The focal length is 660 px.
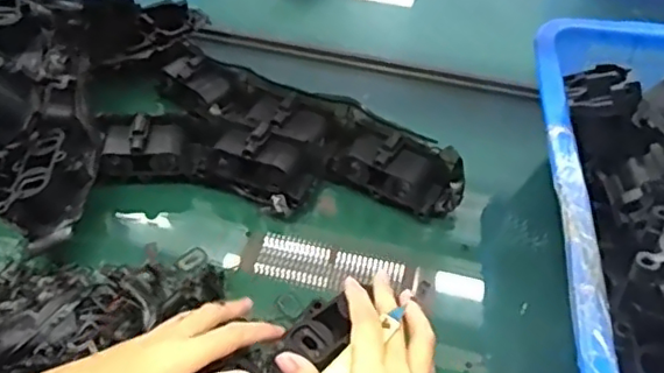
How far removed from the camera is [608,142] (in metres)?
0.475

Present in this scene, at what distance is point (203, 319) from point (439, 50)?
801mm

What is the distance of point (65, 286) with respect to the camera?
1.604 ft

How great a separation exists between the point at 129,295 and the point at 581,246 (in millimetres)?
308

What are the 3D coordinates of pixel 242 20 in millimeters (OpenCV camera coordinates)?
(-141, -262, 1031)

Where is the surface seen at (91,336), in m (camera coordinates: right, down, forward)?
(-0.166, 0.102, 0.460)

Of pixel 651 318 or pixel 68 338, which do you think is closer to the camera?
pixel 651 318

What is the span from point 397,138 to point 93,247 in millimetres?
277

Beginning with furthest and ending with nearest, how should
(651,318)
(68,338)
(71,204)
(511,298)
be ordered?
(511,298)
(71,204)
(68,338)
(651,318)

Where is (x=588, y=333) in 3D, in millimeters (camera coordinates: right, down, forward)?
(139, 80, 367)

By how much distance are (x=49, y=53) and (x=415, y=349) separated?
1.325ft

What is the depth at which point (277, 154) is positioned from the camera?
22.27 inches

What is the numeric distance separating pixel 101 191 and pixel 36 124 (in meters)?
0.079

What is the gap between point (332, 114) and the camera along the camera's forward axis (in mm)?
592

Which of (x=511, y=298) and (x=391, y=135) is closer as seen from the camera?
(x=391, y=135)

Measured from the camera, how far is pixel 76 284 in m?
0.492

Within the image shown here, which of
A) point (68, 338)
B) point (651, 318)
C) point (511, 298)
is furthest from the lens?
point (511, 298)

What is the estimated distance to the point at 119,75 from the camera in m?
0.664

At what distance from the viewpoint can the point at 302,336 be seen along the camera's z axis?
0.440m

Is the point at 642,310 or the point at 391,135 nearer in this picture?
the point at 642,310

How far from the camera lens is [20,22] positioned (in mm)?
594

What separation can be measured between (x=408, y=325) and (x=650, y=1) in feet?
2.066

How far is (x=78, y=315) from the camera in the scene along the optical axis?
0.467 meters
